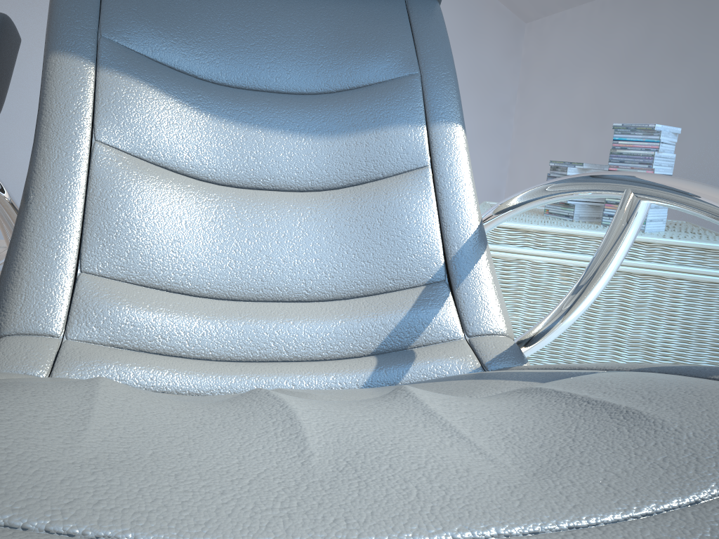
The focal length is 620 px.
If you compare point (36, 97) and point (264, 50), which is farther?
point (36, 97)

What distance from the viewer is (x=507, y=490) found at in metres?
0.31

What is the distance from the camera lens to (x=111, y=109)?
917mm

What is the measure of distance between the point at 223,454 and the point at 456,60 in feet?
12.3

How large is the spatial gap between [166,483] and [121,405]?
0.38 feet

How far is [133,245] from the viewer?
2.78 ft

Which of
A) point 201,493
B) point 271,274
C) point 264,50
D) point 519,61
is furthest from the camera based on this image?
point 519,61

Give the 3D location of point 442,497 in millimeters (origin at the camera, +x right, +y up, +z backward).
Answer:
(39, -107, -294)

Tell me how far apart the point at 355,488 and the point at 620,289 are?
59.0 inches

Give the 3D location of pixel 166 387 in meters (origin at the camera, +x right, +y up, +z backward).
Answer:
(-0.23, -0.14, -0.74)

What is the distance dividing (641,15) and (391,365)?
2672mm

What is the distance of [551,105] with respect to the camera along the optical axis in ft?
11.5

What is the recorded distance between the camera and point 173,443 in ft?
1.08

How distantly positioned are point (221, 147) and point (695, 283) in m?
1.25

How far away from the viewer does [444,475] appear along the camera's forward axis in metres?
0.32

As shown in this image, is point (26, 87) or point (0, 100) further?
point (26, 87)

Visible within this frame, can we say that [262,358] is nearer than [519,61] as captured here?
Yes

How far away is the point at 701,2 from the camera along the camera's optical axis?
2.49m

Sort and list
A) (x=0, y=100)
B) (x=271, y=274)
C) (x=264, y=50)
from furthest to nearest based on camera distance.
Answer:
1. (x=0, y=100)
2. (x=264, y=50)
3. (x=271, y=274)

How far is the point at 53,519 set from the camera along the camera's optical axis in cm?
23

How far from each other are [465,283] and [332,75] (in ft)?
1.48

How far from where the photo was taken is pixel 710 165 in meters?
2.42

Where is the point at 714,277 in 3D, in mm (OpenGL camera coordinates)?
(887, -20, -1557)
